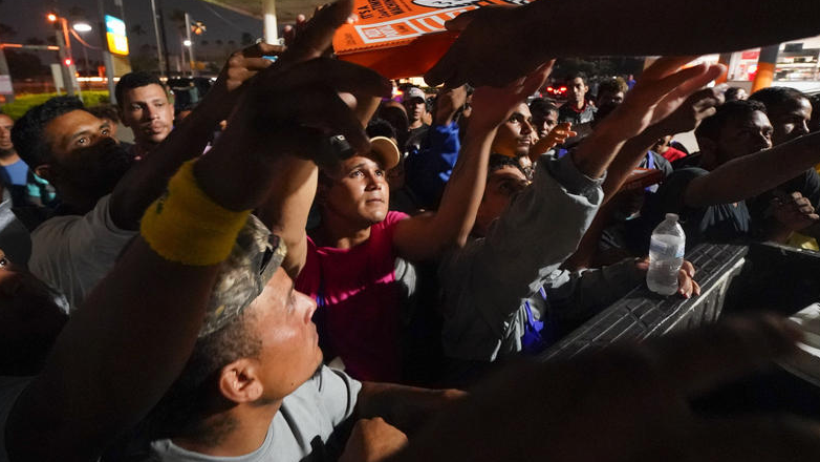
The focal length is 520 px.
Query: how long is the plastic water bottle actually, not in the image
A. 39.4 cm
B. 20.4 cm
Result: B
